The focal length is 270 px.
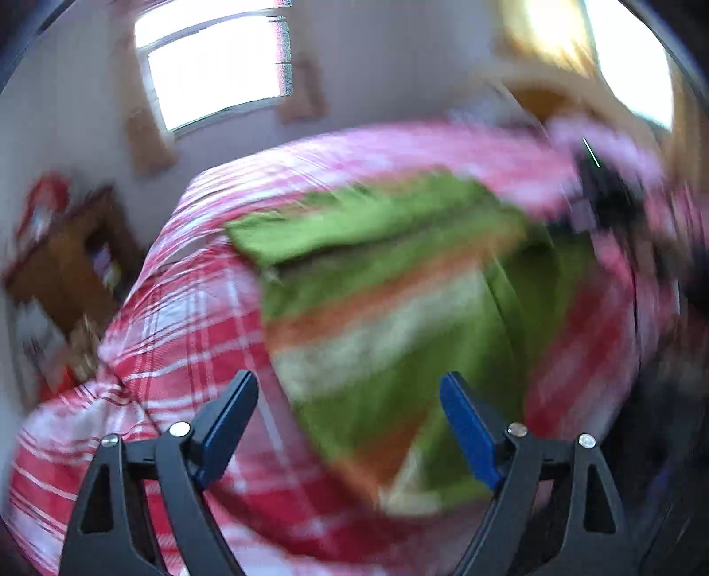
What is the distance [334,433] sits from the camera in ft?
0.569

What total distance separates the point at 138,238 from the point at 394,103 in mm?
2631

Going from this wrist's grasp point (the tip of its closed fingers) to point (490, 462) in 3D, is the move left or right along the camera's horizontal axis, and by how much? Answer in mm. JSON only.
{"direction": "right", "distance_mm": 43}

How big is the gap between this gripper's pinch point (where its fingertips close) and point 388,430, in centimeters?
7.6

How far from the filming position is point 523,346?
7.54 inches

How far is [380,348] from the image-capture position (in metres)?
0.215

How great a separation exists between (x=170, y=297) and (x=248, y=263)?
11.5cm

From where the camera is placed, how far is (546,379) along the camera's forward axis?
0.566 feet

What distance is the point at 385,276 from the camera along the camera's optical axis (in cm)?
27.1

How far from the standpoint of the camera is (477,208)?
362 mm

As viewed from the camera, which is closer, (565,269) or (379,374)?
(379,374)

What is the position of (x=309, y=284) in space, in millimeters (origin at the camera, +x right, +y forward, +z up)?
(-37, 274, 18)

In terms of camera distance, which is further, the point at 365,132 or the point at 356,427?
the point at 365,132

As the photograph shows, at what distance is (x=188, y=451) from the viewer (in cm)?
6.3

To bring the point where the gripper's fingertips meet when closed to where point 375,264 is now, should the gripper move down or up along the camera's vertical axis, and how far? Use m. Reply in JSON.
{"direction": "up", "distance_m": 0.075}

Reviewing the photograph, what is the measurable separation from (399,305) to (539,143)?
1353mm

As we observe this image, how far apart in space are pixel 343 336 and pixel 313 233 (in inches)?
6.51

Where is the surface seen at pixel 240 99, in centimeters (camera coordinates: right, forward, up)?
(-86.7, 166.2, 167.9)

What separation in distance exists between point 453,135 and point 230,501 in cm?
136.8

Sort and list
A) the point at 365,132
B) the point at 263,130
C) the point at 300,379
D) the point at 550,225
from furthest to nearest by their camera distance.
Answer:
the point at 263,130 > the point at 365,132 > the point at 550,225 > the point at 300,379

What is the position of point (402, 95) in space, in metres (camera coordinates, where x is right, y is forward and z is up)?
(0.536, 1.993, 1.971)

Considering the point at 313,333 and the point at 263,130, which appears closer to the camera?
the point at 313,333

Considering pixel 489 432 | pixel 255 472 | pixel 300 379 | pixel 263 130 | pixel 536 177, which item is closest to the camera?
pixel 489 432

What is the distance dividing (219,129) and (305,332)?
7.407 ft

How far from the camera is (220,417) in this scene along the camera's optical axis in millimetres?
78

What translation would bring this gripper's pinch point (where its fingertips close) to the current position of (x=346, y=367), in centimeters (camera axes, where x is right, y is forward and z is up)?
(0.1, 7.5, -1.6)

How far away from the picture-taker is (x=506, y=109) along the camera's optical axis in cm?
109.8
